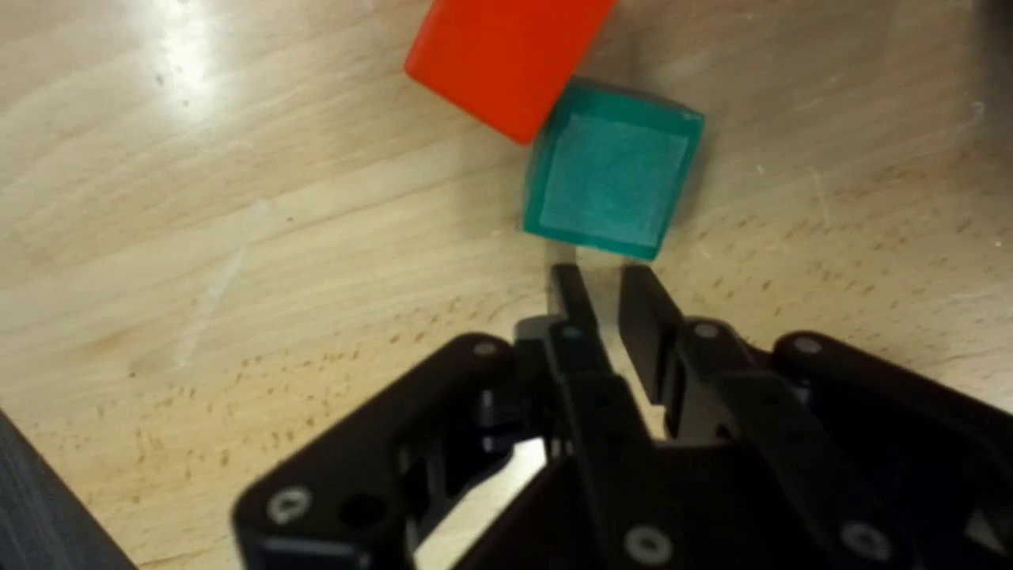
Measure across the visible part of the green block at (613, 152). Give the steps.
Actual size: about 3.4 cm
Opposite edges: (590, 246), (629, 91)
Size in the image = sqrt((629 - 590)^2 + (246 - 91)^2) = 160 px
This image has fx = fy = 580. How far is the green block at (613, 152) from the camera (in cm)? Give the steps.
Distance = focal length * actual size / size in the image = 580 * 3.4 / 160 = 12.3 cm
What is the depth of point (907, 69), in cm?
13.8
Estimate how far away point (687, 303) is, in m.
0.165
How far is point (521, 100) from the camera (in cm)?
10.5
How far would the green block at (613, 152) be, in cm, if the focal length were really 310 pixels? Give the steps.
Distance = focal length * actual size / size in the image = 310 * 3.4 / 160 = 6.6 cm
